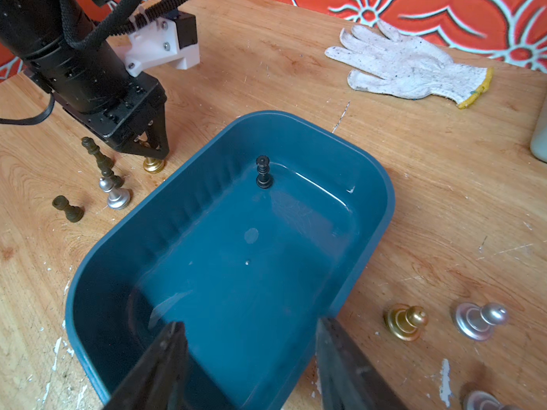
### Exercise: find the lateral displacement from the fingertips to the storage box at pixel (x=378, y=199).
Right 10.6 cm.

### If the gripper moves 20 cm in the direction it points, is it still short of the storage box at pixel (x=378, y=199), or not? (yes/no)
No.

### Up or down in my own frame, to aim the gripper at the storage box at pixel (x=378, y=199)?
Down.

